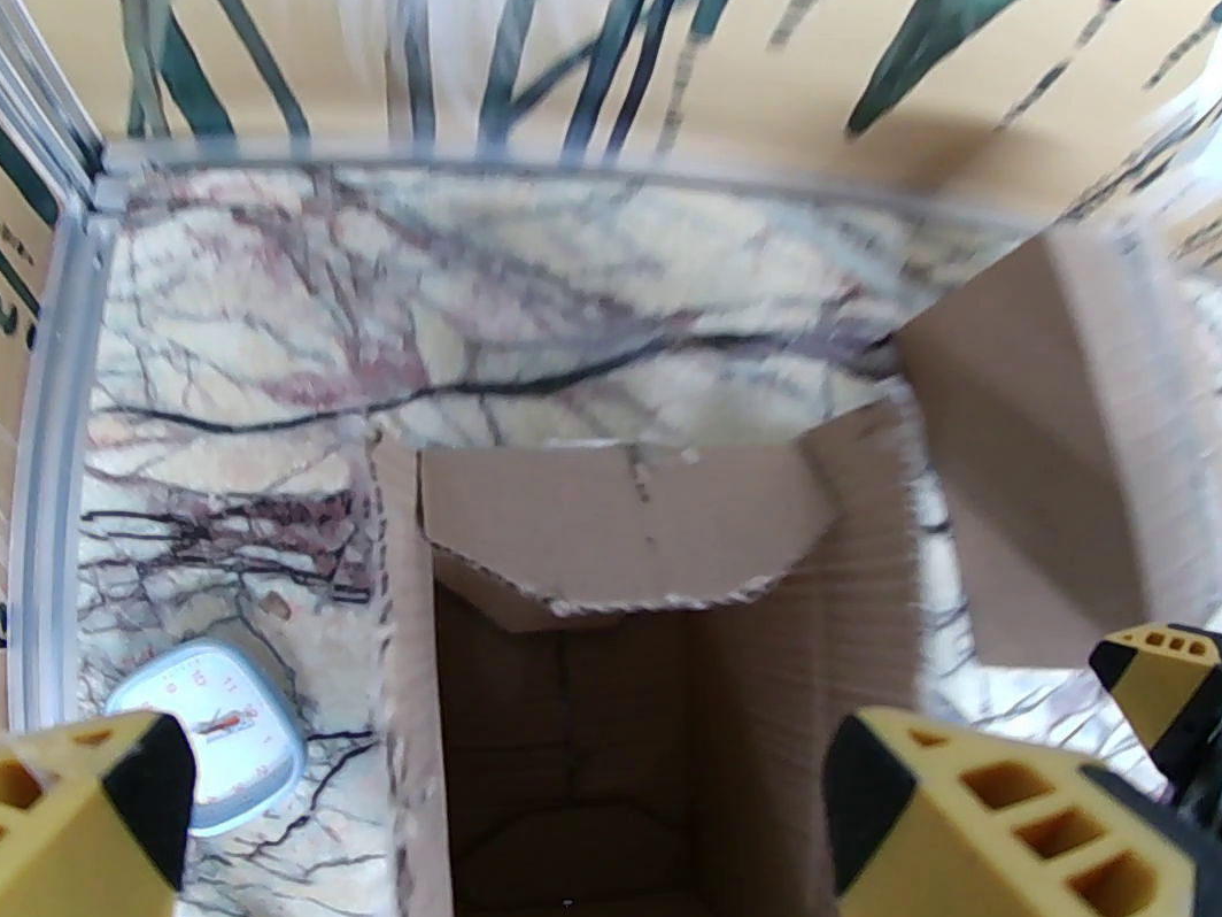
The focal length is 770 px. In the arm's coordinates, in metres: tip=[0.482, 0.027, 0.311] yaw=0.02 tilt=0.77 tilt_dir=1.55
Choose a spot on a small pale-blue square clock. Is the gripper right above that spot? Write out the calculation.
Small pale-blue square clock: pixel (214, 729)
Going straight down, the gripper lands at: (446, 647)
Offset right in the picture ≈ -0.116 m
Offset up in the picture ≈ -0.047 m
Picture right, in the arm's axes = (cos(yaw), sin(yaw)) = (cos(0.02), sin(0.02)) = (1.000, 0.020)
Picture up, in the arm's axes = (-sin(yaw), cos(yaw)) = (-0.020, 1.000)
Move = offset right × picture right + offset up × picture up = -0.116 × (1.000, 0.020) + (-0.047) × (-0.020, 1.000) = (-0.115, -0.049) m
New position = tip + move = (0.482, 0.027) + (-0.115, -0.049) = (0.367, -0.022) m
Distance to move = √((-0.115)² + (-0.049)²) = 0.125 m
Lined up (within 0.02 m)? 0.125 ≥ 0.02, so no
